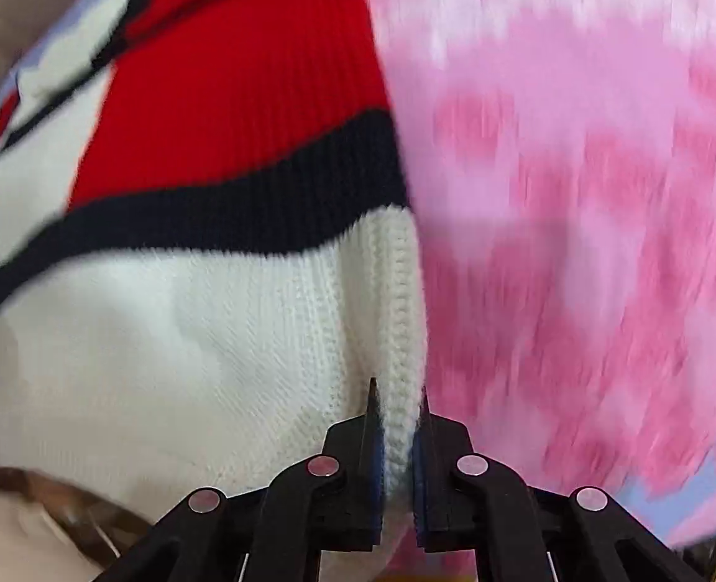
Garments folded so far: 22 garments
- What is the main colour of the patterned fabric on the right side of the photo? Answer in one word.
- Pink
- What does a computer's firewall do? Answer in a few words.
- Blocks unwanted network traffic
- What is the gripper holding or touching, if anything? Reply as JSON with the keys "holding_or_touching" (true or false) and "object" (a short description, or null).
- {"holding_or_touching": true, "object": "edge of a knitted garment"}
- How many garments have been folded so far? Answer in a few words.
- 22 garments
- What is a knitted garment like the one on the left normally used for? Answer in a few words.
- Wearing to keep warm
- Say the depth of the sheet at (645, 190). [centimeters]
- 11.5 centimetres
